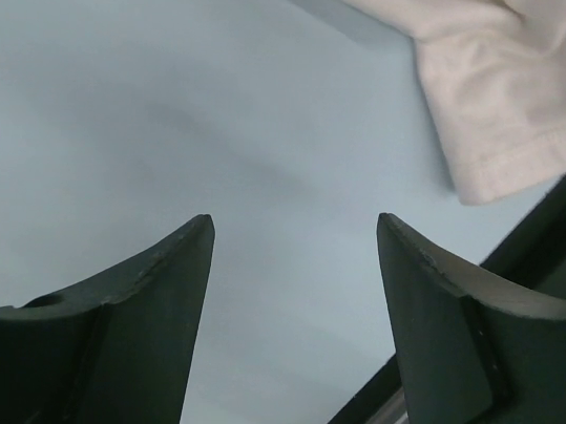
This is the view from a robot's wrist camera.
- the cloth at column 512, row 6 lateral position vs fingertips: right by 0.098m
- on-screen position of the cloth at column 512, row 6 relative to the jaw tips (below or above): above
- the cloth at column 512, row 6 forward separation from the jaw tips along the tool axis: 0.091m
